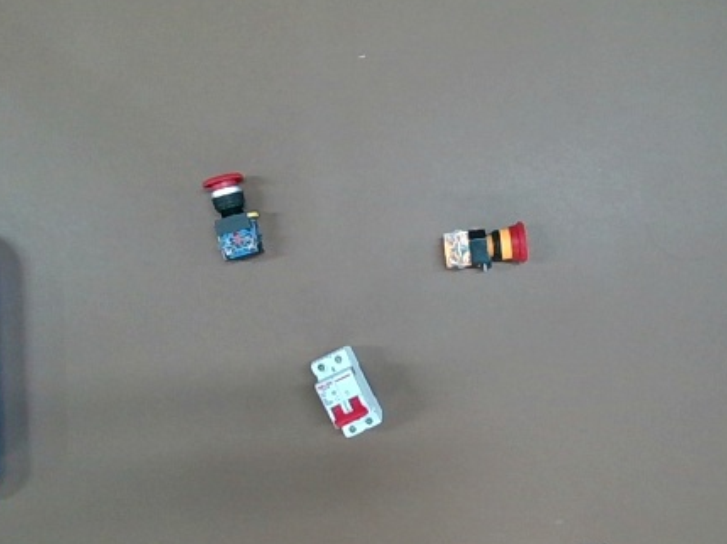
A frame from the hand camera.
1. So how far away from us is point column 90, row 125 in this picture?
[A] 198 cm
[B] 67 cm
[C] 340 cm
[D] 115 cm
[B] 67 cm
2. Depth to the striped pushbutton at column 487, row 247, please.
[A] 194 cm
[B] 89 cm
[C] 60 cm
[D] 132 cm
[C] 60 cm
3. How far into the scene is the circuit breaker at column 345, row 394, counting from the camera?
[A] 30 cm
[B] 58 cm
[C] 15 cm
[D] 8 cm
[B] 58 cm
4. From the camera, how far is the red emergency-stop button at column 232, row 217?
[A] 30 cm
[B] 14 cm
[C] 62 cm
[C] 62 cm
